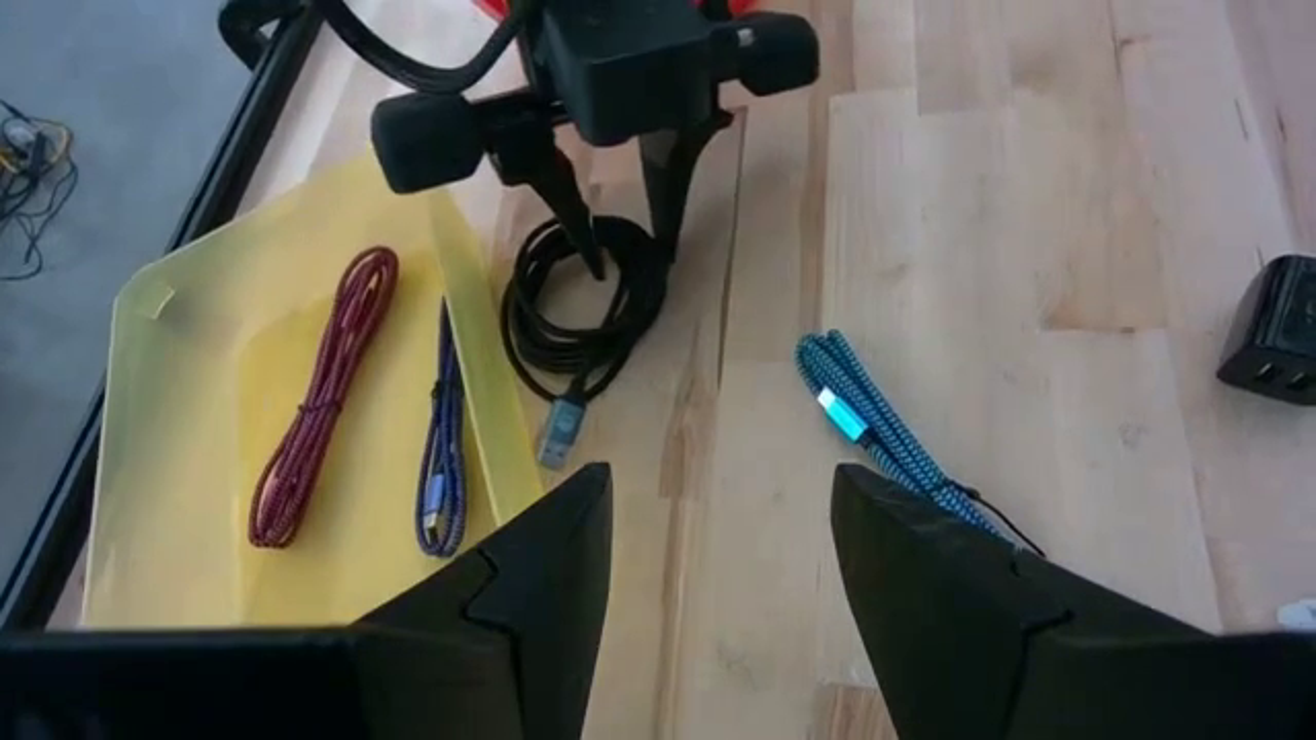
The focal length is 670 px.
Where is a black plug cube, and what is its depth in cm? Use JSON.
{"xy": [1267, 366], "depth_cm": 22.2}
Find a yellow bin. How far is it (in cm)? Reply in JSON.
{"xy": [221, 311], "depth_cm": 38.5}
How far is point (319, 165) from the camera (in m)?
0.459
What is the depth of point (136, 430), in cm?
32.2
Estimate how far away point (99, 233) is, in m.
2.224
